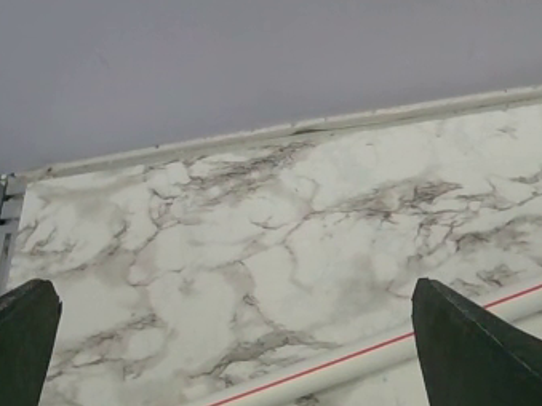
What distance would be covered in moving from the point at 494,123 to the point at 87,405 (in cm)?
42.9

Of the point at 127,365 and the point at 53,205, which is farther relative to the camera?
the point at 53,205

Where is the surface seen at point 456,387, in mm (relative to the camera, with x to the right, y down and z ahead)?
(34, 34, 116)

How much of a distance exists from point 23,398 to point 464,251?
0.431 meters

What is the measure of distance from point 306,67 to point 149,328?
265 millimetres

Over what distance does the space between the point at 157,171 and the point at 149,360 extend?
0.627ft

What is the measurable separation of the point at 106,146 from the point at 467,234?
0.368 m

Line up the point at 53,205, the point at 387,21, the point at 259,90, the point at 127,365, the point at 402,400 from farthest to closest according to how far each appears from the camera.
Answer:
1. the point at 53,205
2. the point at 259,90
3. the point at 127,365
4. the point at 387,21
5. the point at 402,400

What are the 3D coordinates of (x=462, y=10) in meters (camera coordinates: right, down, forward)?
(0.148, -0.149, 0.488)

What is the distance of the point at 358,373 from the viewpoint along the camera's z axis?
18.62 inches

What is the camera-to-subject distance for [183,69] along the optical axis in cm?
54.8

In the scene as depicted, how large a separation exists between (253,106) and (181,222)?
12.9cm

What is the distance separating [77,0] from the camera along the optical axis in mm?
478

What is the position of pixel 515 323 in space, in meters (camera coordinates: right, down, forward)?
(0.183, 0.090, 0.467)

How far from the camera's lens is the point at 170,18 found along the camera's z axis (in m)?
0.496

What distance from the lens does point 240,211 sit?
579 millimetres

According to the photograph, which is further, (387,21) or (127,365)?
(127,365)

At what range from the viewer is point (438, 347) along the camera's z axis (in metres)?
0.128

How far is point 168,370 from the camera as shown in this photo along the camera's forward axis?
1.717ft

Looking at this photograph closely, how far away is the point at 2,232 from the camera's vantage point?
66.8cm

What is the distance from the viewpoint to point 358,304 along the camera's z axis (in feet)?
1.663

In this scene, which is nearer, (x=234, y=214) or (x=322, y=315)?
(x=322, y=315)

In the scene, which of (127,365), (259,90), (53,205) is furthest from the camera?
(53,205)
